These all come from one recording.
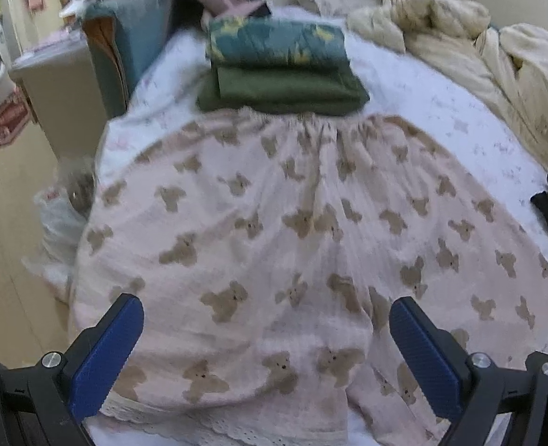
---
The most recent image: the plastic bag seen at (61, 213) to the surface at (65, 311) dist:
11.4 in
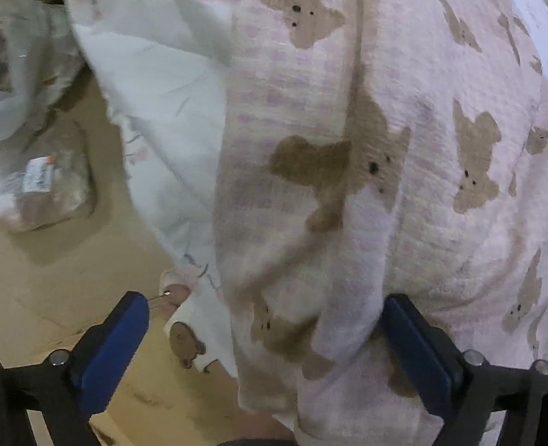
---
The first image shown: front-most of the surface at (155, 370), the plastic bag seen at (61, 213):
the surface at (155, 370)
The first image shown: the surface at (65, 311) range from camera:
26.6 in
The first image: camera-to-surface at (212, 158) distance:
15.1 in
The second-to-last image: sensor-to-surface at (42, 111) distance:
24.2 in
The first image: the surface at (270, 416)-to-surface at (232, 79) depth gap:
10.7 in
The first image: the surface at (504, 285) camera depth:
11.3 in
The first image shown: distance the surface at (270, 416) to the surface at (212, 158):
12.5 in
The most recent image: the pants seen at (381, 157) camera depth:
2.9 in
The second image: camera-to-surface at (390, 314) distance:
3.5 in
